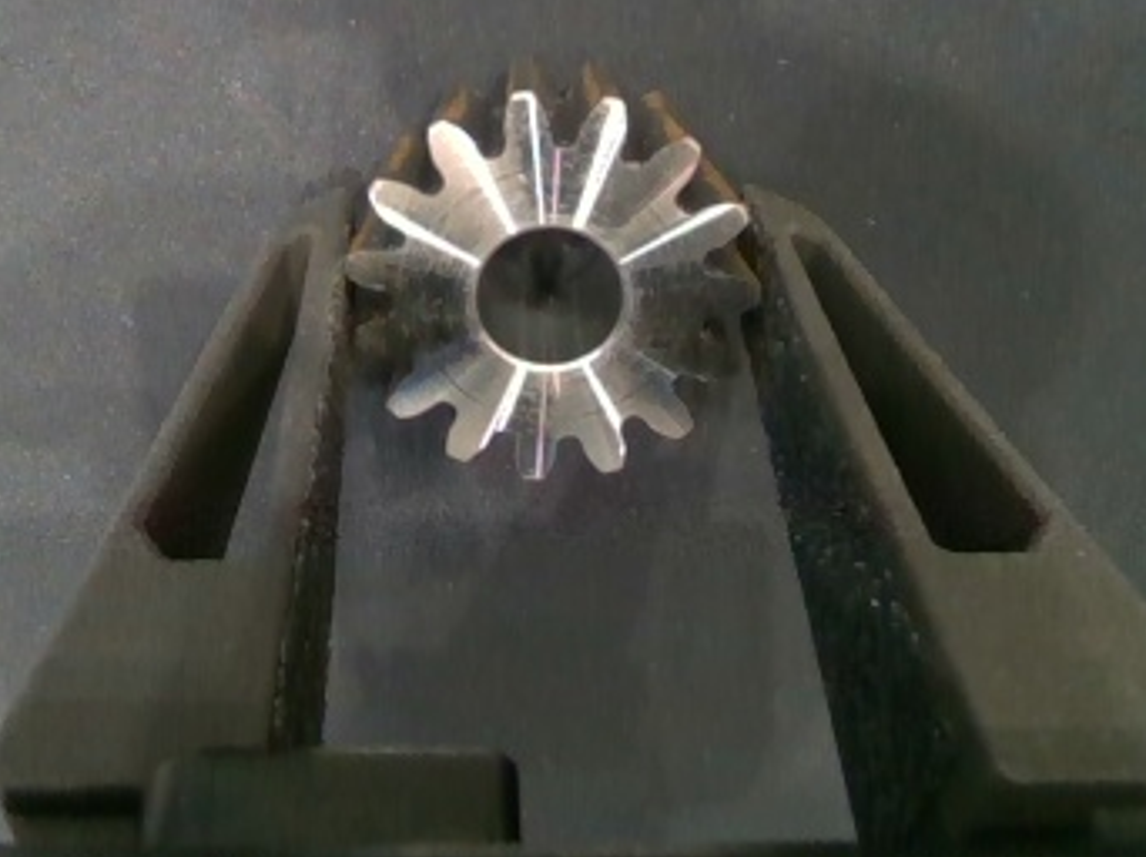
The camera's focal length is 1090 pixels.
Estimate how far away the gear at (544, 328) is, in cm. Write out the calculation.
Physical size ~ 3.6 cm
Edge pixels: (538, 477), (552, 132)
Size in pixels = sqrt((552 - 538)**2 + (477 - 132)**2) = 345 px
Distance = focal length * physical size / size in pixels = 1090 * 3.6 / 345 = 11.4 cm
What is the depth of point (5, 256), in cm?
14.0
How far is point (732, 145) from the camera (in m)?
0.128
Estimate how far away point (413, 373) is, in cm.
11.4
